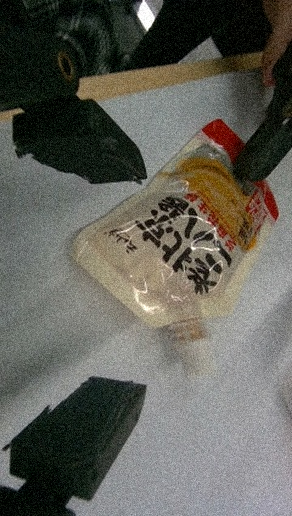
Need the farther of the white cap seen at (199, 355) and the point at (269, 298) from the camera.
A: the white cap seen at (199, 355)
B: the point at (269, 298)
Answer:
B
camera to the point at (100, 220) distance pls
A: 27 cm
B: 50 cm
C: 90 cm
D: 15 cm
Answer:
D
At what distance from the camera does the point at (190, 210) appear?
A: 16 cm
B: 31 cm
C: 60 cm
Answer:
A
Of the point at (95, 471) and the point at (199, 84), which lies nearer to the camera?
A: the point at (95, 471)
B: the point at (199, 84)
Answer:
A
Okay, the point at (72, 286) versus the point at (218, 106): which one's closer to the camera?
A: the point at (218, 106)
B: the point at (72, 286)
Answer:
B
